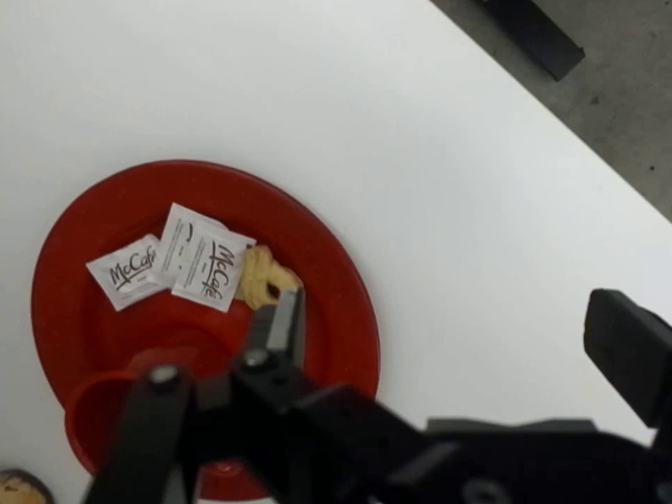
How far apart, point to point, are the point at 127,155 and the red plate at 338,294 (m)? -> 0.182 meters.
From the camera's point of view, is the red plate at 338,294 more than 0.1 meters away? Answer yes or no. -> Yes.
Tell me how far into the scene the point at 516,246 sits, measured from the camera. Answer in m. -> 0.330 meters.
